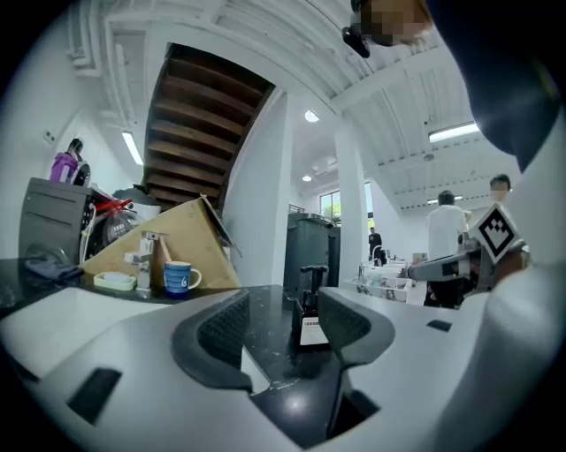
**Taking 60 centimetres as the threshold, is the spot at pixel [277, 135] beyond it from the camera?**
Yes.

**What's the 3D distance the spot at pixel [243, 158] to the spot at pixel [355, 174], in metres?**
1.515

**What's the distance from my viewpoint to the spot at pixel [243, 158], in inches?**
70.3

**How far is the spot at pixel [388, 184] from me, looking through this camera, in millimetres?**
2887

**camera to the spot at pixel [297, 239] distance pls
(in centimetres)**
107.6

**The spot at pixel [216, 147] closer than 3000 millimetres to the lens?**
Yes.

